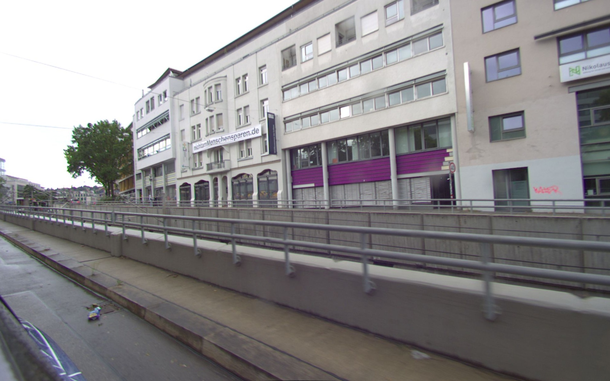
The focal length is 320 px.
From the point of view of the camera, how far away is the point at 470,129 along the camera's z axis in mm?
18901

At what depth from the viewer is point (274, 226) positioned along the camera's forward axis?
1526 centimetres

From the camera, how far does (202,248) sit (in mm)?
19499

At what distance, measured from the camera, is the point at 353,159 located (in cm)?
2707

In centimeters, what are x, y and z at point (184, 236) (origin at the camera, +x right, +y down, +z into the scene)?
(-770, 302, 2110)

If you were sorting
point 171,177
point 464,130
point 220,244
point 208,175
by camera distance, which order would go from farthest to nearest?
point 171,177 > point 208,175 > point 464,130 > point 220,244

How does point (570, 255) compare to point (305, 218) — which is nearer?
point (570, 255)

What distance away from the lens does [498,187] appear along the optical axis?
19.8m

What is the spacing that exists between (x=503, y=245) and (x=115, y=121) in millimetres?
77385

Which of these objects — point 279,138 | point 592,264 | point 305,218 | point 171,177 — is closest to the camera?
point 592,264

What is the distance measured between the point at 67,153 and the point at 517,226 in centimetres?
8463

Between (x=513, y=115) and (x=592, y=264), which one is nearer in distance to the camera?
(x=592, y=264)

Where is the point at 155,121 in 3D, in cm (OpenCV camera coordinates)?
(-2243, -1027, 4903)

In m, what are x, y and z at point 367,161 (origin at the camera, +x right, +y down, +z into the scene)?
(5.40, -2.21, 25.65)

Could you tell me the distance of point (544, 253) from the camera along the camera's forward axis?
842 cm

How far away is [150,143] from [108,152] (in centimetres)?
2592

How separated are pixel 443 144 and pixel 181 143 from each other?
31965 millimetres

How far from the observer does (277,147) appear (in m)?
31.2

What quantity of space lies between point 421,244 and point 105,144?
72838 millimetres

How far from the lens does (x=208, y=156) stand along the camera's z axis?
3862 centimetres

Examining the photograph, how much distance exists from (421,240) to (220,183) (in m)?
30.0

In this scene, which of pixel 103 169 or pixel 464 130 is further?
pixel 103 169

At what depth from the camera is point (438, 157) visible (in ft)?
72.4
